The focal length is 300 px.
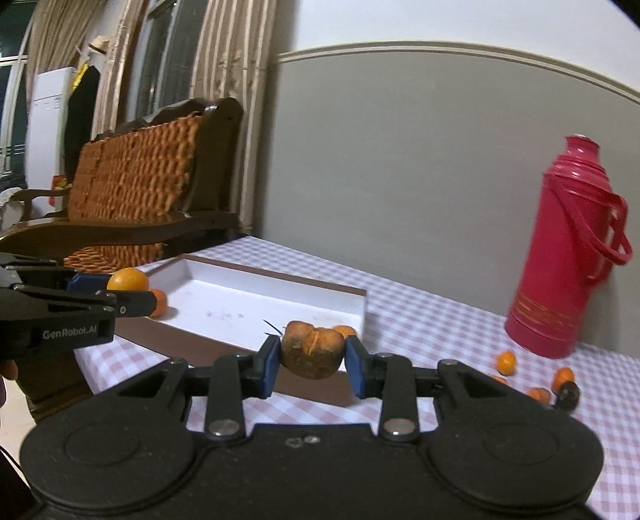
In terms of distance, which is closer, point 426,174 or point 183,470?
point 183,470

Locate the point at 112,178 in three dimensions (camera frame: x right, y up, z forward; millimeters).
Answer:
(-873, 399, 1024)

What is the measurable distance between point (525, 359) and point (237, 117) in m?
0.881

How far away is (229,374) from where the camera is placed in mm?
84

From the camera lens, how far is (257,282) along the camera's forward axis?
19.05 inches

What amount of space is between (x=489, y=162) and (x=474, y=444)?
61.1 centimetres

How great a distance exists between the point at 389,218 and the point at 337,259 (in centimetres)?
17.7

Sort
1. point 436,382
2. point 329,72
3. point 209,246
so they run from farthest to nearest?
point 209,246
point 329,72
point 436,382

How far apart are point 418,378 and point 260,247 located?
687mm

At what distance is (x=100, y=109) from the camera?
4.603 ft

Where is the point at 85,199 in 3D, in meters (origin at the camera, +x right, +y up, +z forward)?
(-1.226, 0.381, 1.210)

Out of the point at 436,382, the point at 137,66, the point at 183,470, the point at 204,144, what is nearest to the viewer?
the point at 183,470

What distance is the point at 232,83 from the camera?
0.747 meters

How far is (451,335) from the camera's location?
1.414 feet

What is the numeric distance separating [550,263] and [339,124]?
0.560 m

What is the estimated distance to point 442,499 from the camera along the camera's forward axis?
3.6 centimetres

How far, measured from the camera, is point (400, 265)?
664 mm

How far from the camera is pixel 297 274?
23.95 inches

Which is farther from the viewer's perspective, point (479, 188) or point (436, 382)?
point (479, 188)

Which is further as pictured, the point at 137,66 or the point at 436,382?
the point at 137,66

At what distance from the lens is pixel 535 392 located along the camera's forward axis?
0.261 m

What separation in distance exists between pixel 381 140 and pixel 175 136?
1.942 feet

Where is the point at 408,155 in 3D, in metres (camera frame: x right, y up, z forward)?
(0.206, 0.254, 0.595)
